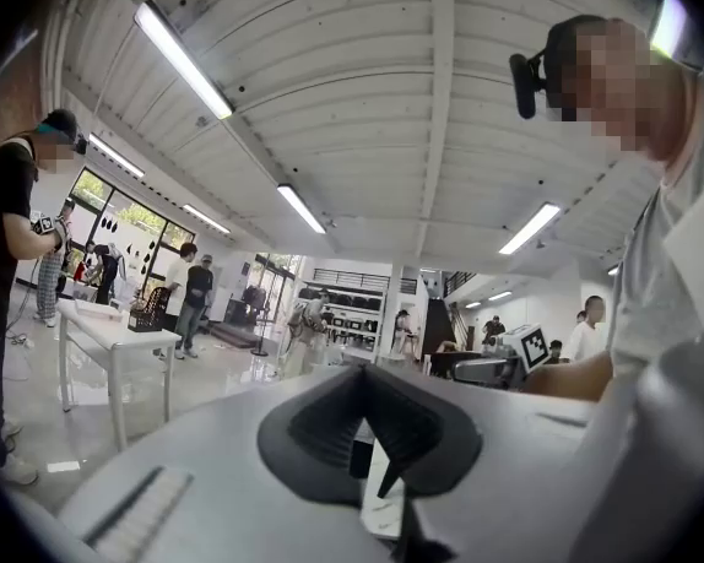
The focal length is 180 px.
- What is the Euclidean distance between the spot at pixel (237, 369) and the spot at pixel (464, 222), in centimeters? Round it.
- 434 cm
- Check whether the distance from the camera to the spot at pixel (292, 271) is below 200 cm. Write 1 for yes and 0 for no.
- 0
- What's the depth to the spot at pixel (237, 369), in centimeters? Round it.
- 265 cm
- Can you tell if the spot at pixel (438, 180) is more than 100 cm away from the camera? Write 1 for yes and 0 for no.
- 1
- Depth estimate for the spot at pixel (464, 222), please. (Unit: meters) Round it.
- 2.50 m
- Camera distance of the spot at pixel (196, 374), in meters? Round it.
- 1.94 m
